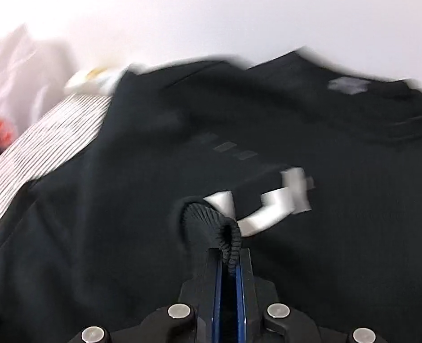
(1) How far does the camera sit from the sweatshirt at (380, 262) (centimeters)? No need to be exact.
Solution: 21 cm
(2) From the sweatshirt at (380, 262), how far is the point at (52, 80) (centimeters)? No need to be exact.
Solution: 66 cm
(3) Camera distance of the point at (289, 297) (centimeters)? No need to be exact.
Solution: 19 cm
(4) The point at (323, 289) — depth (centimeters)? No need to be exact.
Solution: 20 cm
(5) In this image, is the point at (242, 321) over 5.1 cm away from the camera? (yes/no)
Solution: Yes
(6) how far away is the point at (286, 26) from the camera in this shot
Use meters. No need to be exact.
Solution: 0.37 m
